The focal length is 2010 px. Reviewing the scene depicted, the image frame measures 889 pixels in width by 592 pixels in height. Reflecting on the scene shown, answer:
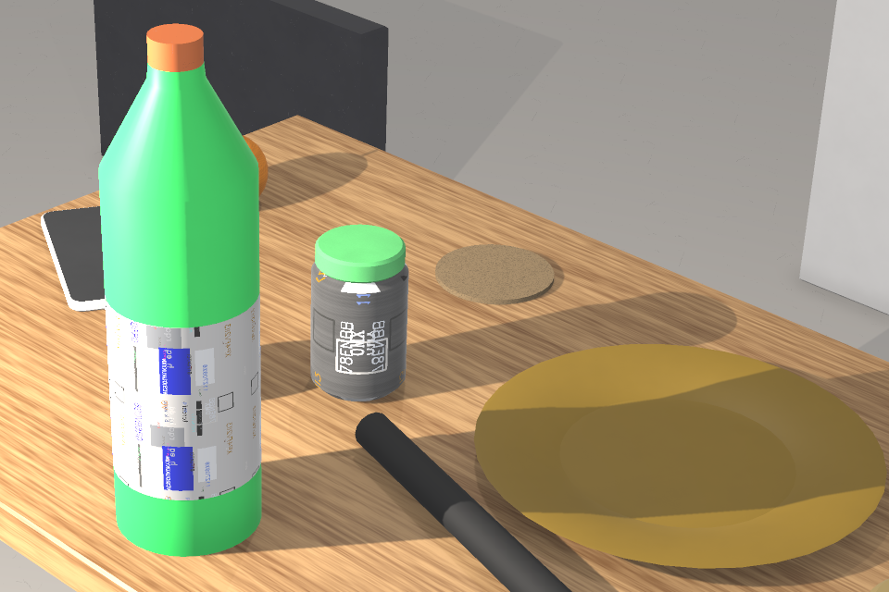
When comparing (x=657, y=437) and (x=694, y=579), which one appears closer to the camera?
(x=694, y=579)

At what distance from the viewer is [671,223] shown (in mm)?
3405

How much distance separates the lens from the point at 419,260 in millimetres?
1529

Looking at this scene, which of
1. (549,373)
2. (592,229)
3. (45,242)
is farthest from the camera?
(592,229)

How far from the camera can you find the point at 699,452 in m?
1.298

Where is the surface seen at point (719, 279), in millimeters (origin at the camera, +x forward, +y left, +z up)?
(3231, -442, 26)

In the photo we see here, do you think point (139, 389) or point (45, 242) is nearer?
point (139, 389)

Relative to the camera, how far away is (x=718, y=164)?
362.4 centimetres

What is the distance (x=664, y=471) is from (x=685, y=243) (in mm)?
2088

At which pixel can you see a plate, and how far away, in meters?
[680,456], 1.294 meters

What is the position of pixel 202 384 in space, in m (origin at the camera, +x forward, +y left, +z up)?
(1.132, 0.136, -0.050)

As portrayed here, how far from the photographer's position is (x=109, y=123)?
350.4 centimetres

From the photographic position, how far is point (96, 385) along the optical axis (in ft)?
4.438

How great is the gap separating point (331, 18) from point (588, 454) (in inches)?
73.19

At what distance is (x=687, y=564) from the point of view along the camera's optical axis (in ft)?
3.847

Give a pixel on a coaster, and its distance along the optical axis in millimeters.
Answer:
[494, 274], 1505 millimeters

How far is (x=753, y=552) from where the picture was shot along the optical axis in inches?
46.78

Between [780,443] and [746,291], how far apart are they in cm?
190.7

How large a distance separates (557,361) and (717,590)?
9.85 inches
